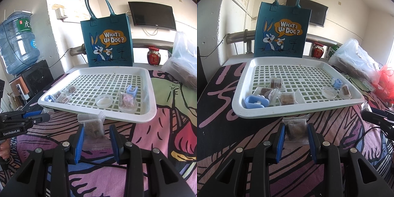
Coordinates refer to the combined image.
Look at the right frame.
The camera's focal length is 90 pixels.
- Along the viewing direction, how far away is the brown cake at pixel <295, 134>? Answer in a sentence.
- The camera is 4.3 inches from the brown cake at pixel <295, 134>.
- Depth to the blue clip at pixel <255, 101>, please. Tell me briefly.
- Roughly 5.9 inches.
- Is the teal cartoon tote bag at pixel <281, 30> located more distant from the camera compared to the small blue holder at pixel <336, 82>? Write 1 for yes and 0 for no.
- 1
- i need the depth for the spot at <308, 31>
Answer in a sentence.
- It's 52.8 inches away.
